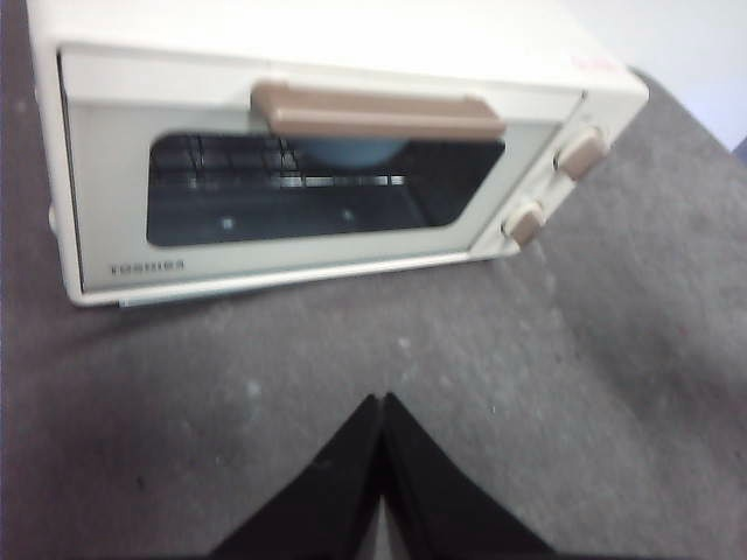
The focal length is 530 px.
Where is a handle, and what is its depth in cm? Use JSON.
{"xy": [297, 111], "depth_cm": 23.5}
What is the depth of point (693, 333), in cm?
57.2
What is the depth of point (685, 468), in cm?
44.9
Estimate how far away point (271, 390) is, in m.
0.361
